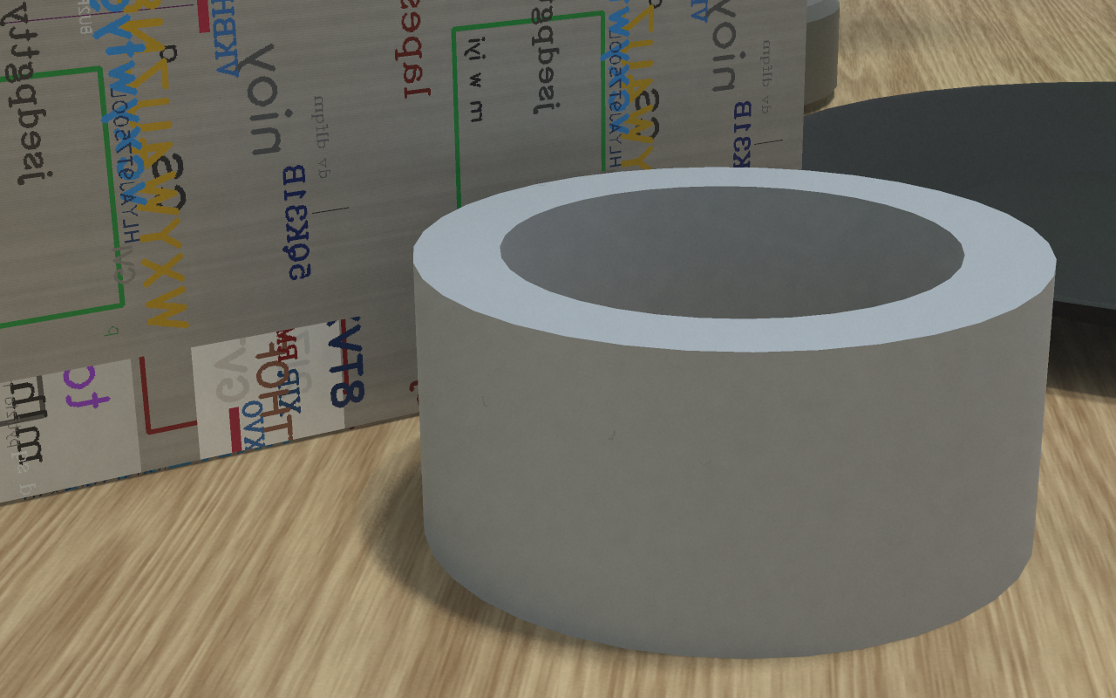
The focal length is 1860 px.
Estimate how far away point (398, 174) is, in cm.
34.9
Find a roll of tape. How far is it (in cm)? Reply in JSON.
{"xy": [732, 421], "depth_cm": 26.2}
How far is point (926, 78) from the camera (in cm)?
66.9
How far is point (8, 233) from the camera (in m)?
0.32
